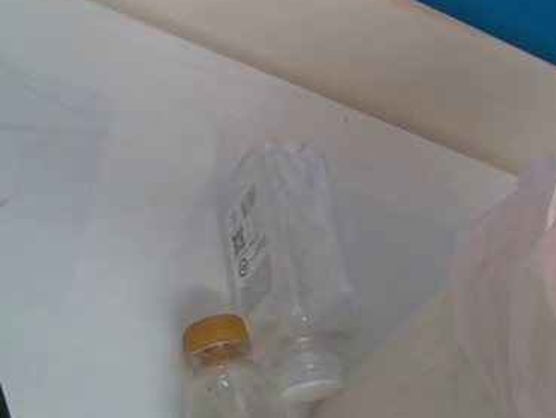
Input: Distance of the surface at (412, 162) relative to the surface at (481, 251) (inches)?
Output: 13.6 in
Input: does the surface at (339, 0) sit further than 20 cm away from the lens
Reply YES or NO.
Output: YES
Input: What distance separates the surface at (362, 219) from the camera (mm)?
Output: 505 mm
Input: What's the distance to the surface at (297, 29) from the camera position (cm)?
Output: 52.3 cm
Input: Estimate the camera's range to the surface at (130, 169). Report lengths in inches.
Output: 17.5 in
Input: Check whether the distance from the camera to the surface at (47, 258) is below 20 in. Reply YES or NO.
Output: YES
